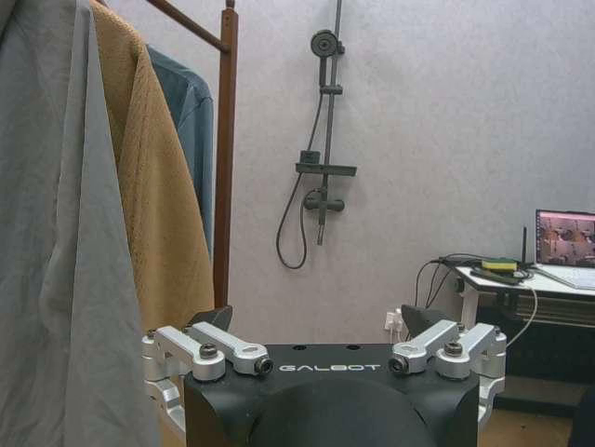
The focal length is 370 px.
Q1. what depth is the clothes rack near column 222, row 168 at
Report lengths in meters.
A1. 1.046 m

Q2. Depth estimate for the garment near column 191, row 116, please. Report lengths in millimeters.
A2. 595 mm

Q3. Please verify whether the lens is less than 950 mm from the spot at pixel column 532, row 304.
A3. no

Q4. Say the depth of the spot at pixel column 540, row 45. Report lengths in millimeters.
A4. 1623 mm

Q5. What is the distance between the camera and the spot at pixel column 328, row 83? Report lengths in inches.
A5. 67.7 in

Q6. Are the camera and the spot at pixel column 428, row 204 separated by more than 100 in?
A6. no

